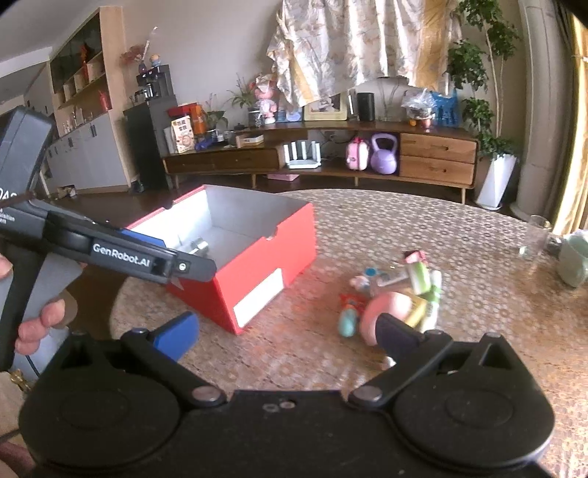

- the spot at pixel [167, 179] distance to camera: 242.0cm
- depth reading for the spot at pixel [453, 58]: 118.0cm
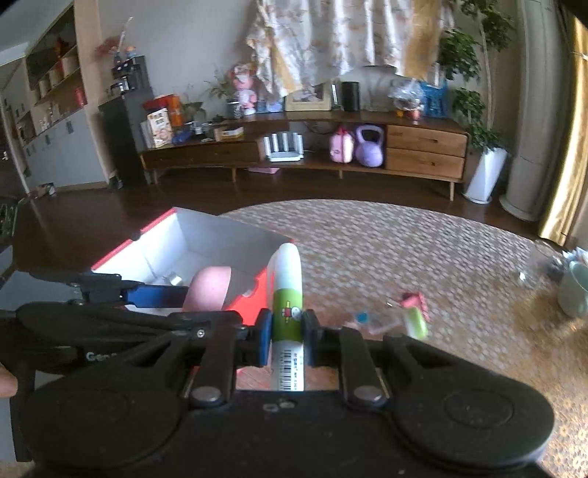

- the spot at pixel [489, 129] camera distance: 125.8cm
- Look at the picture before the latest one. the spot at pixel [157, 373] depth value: 6.4cm
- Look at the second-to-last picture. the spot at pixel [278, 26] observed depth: 148.6cm
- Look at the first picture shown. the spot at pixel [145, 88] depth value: 208.1cm
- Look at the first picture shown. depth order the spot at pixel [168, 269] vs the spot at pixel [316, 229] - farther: the spot at pixel [316, 229]
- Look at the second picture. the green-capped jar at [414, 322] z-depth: 29.8cm
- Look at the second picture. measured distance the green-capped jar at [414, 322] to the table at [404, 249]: 23.7cm
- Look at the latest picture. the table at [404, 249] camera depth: 50.4cm
